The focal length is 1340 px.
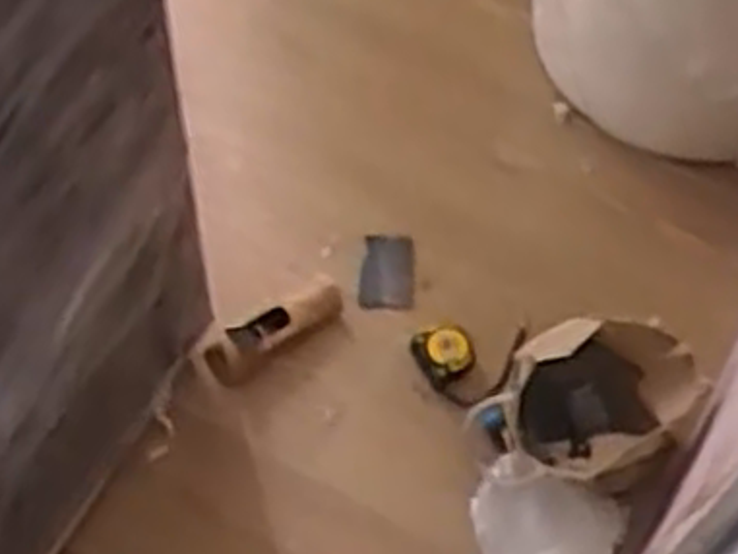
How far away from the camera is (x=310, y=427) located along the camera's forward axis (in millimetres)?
1554

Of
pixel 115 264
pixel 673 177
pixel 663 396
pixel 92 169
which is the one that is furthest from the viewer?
pixel 673 177

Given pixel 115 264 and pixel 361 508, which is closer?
pixel 115 264

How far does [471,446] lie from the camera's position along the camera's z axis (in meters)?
1.53

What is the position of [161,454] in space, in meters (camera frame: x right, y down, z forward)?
(-0.234, 0.201, 1.527)

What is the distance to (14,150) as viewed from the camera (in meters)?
0.92

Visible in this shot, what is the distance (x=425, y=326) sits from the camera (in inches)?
63.59

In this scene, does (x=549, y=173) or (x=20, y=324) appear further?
(x=549, y=173)

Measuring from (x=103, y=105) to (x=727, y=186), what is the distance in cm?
93.3

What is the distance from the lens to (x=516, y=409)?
1458 millimetres

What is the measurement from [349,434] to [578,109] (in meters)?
0.53

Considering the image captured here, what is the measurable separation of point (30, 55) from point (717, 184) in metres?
1.06

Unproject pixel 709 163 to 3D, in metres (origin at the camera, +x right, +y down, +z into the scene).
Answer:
(0.427, -0.142, 1.670)

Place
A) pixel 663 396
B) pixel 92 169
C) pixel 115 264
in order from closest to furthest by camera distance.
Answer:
pixel 92 169 < pixel 115 264 < pixel 663 396

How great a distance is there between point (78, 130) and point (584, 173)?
94.2 cm

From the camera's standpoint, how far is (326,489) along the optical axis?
153.1 cm

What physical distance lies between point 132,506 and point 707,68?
2.662ft

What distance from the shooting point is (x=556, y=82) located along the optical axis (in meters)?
1.72

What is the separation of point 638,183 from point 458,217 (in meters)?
0.25

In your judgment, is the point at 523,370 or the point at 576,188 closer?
the point at 523,370

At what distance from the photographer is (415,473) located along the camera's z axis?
1.53 metres

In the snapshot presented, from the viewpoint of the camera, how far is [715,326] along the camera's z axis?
180.7 centimetres

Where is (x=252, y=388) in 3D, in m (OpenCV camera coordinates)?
(-0.136, 0.131, 1.581)
